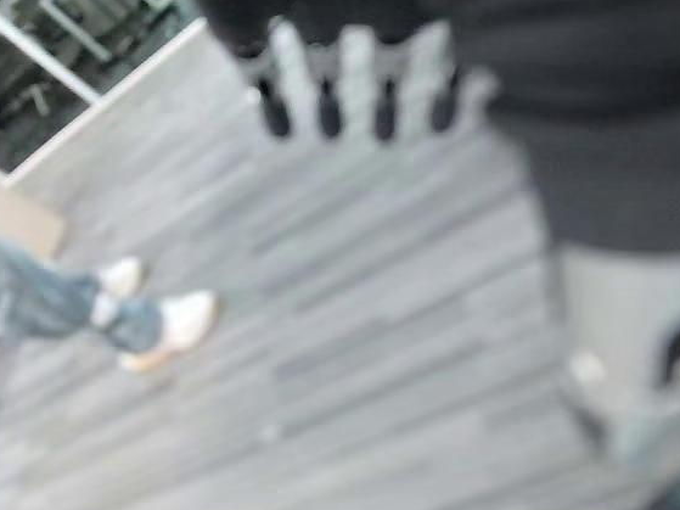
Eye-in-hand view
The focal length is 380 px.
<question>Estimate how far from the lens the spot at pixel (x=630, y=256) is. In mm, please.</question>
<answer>107 millimetres</answer>
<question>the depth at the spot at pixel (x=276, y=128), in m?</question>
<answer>0.157 metres</answer>
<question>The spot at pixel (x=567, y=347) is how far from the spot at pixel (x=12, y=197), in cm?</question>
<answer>155.8 centimetres</answer>
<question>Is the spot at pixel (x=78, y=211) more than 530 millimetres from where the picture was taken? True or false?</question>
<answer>True</answer>
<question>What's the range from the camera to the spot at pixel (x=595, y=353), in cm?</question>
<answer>15.3 centimetres</answer>
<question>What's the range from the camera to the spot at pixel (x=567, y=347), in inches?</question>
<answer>6.6 inches</answer>
